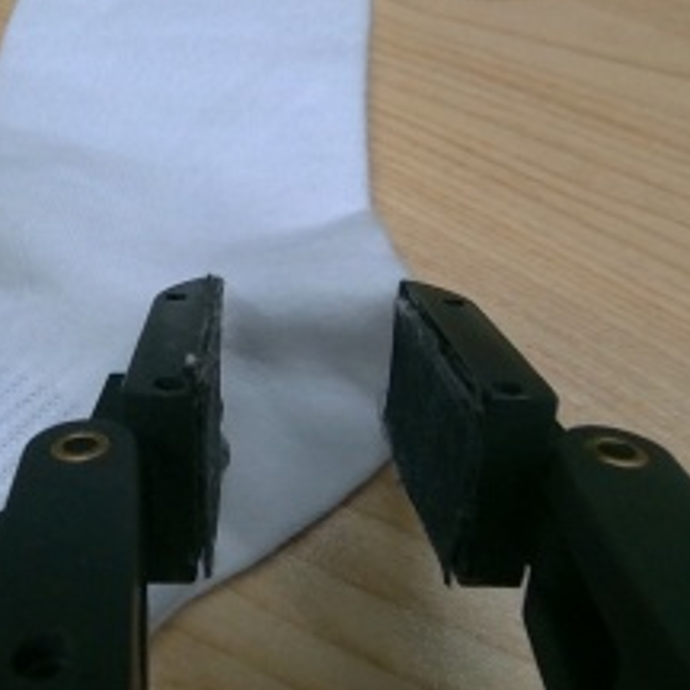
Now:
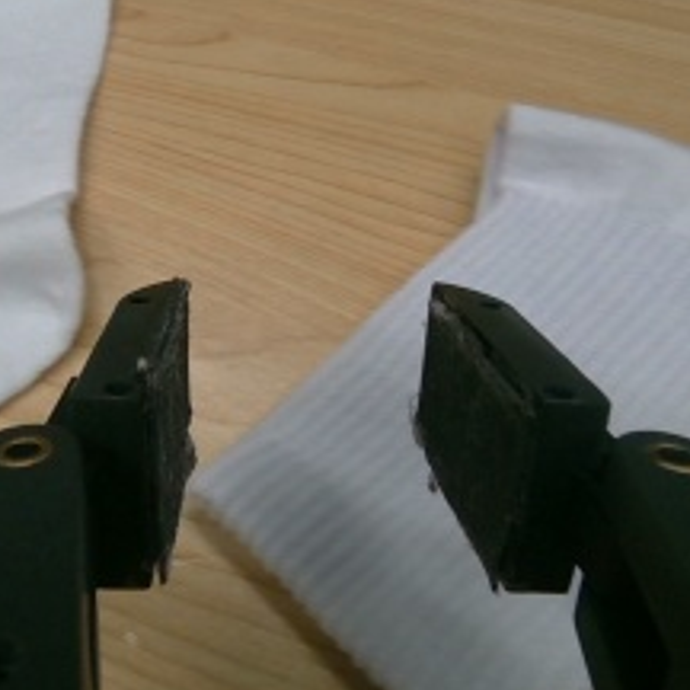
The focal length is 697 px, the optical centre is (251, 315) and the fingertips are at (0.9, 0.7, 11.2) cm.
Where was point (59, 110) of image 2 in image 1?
[329, 80]
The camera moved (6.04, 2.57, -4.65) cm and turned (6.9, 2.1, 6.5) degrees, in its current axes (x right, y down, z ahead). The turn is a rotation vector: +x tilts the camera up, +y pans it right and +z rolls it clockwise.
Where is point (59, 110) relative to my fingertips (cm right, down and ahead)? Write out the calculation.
In image 1: (329, 80)
Lens distortion: small
With the camera's turn undone = (329, 80) rotated by (-6.9, -2.1, -6.5) degrees = (280, 165)
Disparity in x = 280 - 59 = 221 px
Pixels from centre = 280 - 251 = 29 px
Depth = (focal length * move right - pixels from centre * move ahead) / disparity = (697 * 6.04 - 29 * (-4.65)) / 221 = (4209.88 - (-134.85)) / 221 = 4344.73 / 221 = 19.7 cm
Right of the camera = (x - centre x) * depth / focal length = (59 - 251) * 19.7 / 697 = -5.4 cm
Down from the camera = (y - centre y) * depth / focal length = (110 - 315) * 19.7 / 697 = -5.8 cm
From the fingertips = (right, down, depth) - fingertips = (-5.4, -5.8, 19.7) - (0.9, 0.7, 11.2) = (-6.3, -6.5, 8.5) cm
Between the fingers? no
